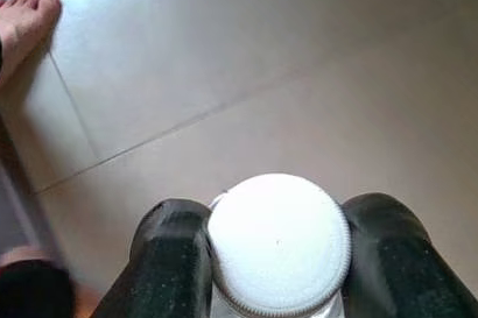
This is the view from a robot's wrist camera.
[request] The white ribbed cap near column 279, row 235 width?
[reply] About 25 mm, judging by the image.
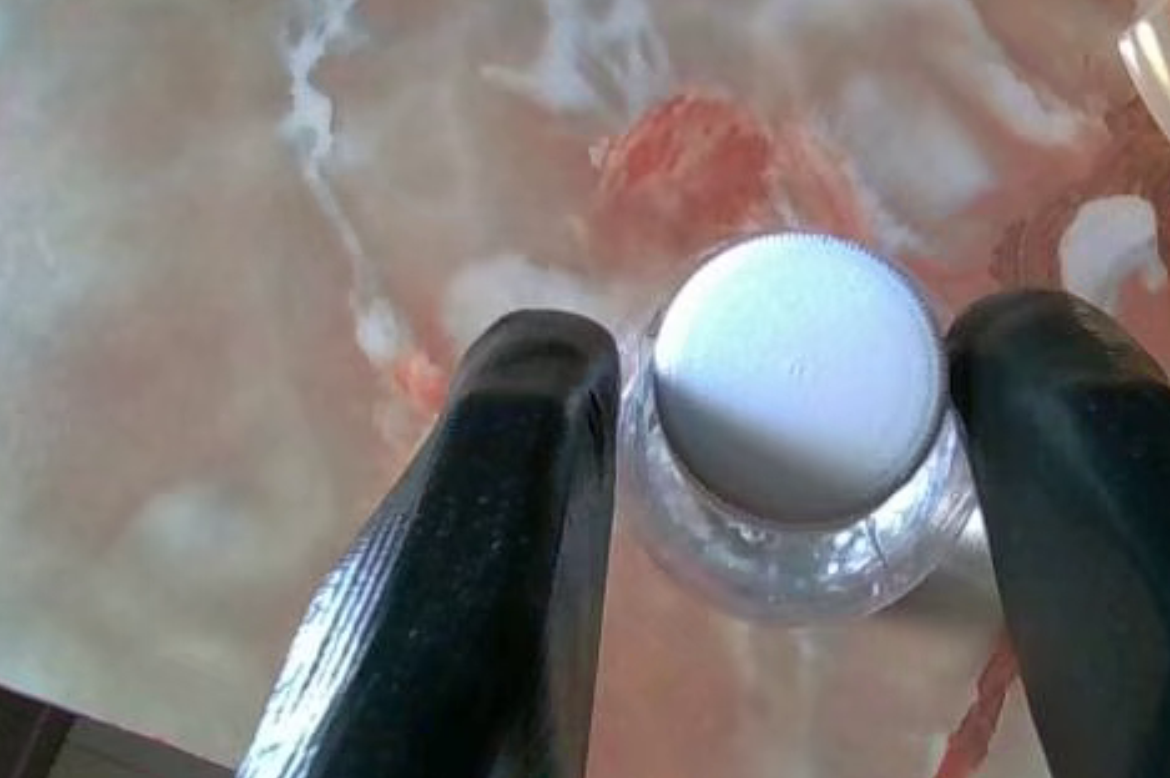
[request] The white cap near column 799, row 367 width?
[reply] About 27 mm, judging by the image.
